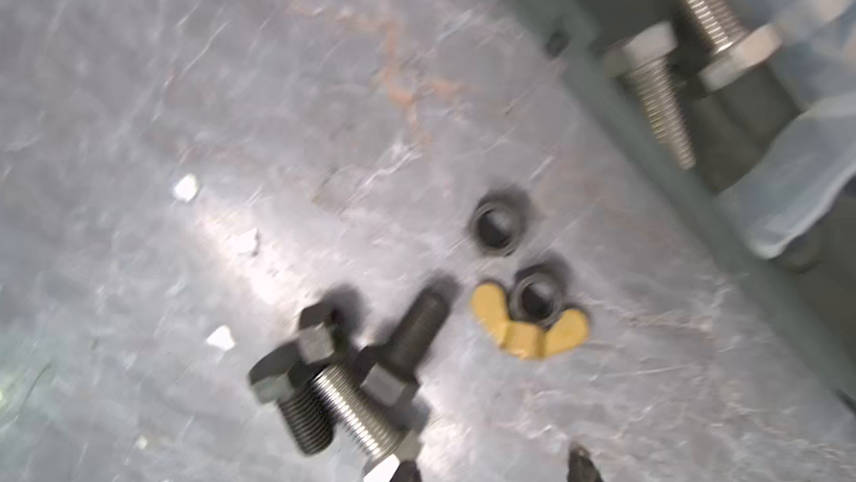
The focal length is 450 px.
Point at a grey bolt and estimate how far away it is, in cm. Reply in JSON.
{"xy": [281, 376], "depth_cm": 17.2}
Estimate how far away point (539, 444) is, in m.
0.200
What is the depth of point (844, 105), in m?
0.146
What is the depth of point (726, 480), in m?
0.203
